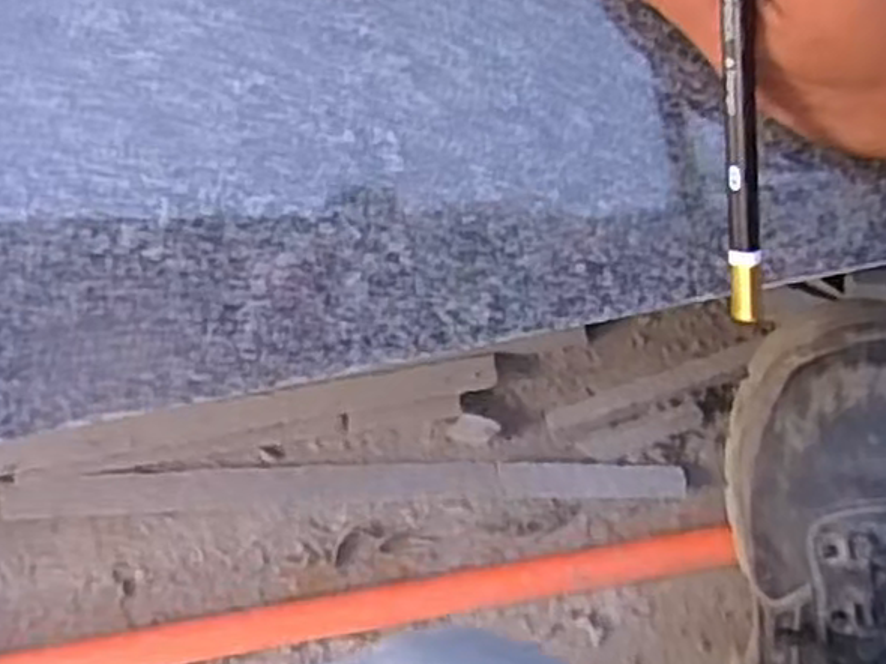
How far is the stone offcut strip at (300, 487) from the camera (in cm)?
54.1
